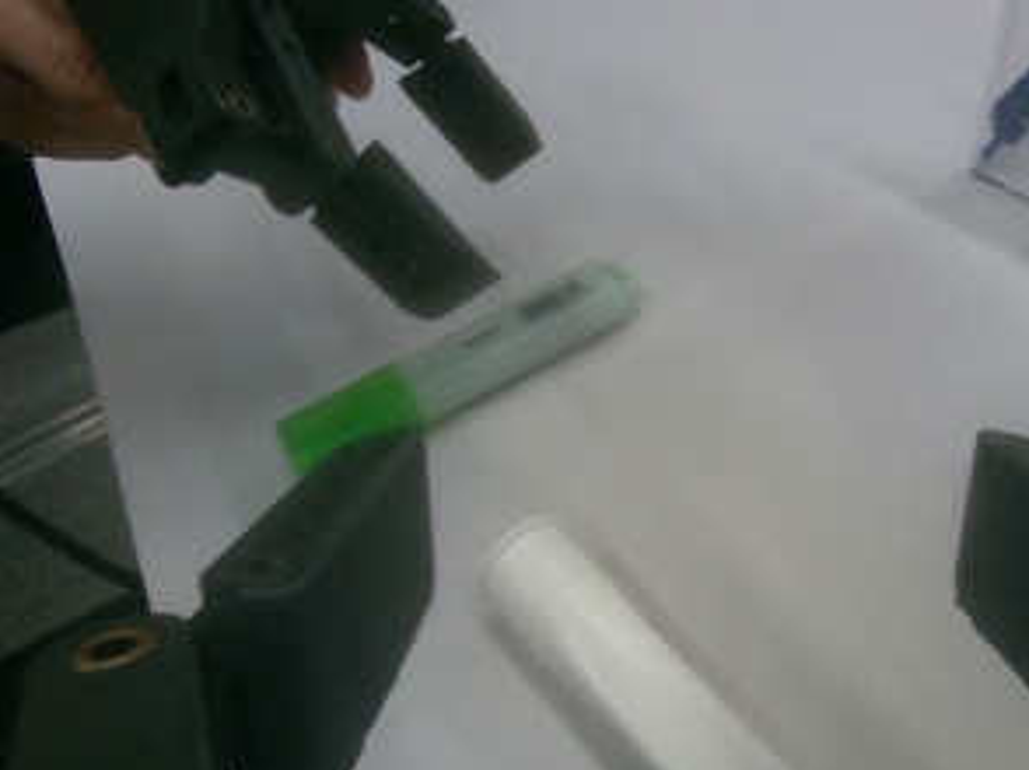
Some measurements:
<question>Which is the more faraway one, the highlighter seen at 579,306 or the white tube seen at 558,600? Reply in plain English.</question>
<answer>In this photo, of the highlighter seen at 579,306 and the white tube seen at 558,600, the more distant one is the highlighter.</answer>
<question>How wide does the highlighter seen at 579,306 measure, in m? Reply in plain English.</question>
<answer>To fit around the highlighter seen at 579,306, the fingers should spread 0.021 m.</answer>
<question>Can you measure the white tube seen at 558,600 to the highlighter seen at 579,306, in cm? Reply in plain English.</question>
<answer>From the white tube seen at 558,600 to the highlighter seen at 579,306 it is 10.6 cm.</answer>
